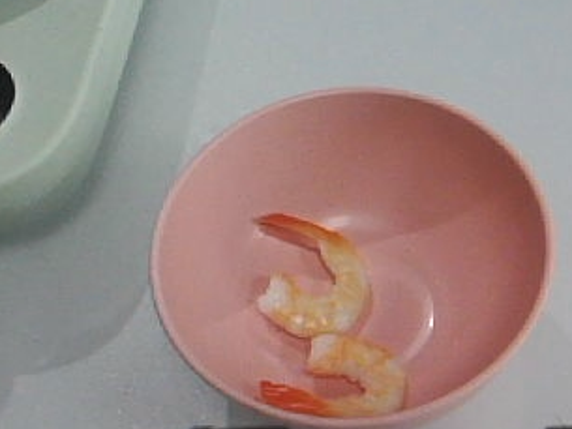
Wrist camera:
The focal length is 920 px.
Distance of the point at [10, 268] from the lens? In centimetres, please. 39.3 centimetres or so.
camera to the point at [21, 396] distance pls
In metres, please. It's 0.360 metres away.
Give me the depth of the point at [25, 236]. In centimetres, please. 40.1 centimetres, roughly.
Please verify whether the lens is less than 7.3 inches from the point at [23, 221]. No
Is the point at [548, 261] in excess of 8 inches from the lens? Yes
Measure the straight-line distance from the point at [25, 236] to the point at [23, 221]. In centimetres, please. Straight line: 3.5 centimetres.
